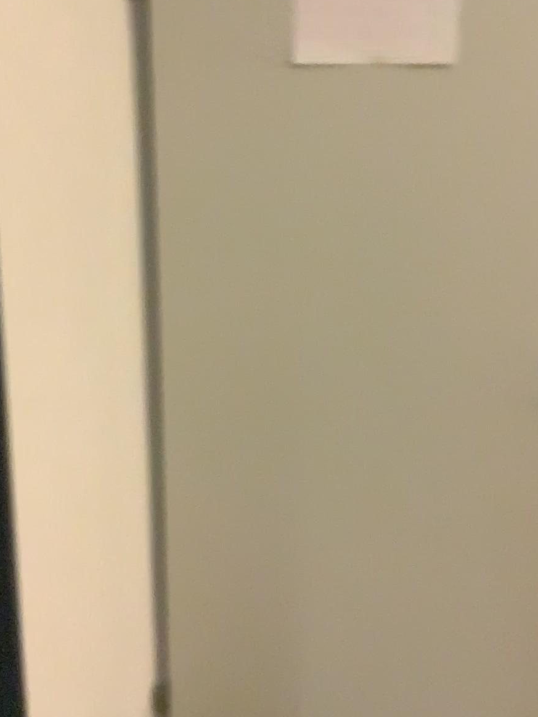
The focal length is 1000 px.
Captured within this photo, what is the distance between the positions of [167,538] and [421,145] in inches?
38.3

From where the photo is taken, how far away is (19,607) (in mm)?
1549

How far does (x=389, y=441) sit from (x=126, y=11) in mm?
980

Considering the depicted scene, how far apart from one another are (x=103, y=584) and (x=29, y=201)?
82 centimetres

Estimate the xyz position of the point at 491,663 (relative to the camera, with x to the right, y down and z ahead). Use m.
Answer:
(0.46, 0.63, 2.12)

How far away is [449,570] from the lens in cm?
208

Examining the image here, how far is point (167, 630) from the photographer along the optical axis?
2.21 meters

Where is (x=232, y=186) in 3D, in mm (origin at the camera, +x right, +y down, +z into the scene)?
(-71, -330, 1904)

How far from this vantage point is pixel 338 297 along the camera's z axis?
194 centimetres

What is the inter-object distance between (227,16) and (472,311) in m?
0.72

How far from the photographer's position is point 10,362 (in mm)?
1462

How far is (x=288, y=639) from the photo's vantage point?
2168 mm

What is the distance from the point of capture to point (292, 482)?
2.06m

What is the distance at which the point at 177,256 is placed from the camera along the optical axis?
1960 millimetres

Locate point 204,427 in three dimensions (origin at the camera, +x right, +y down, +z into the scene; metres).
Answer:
(-0.13, 0.14, 2.06)

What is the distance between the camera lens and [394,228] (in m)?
1.89
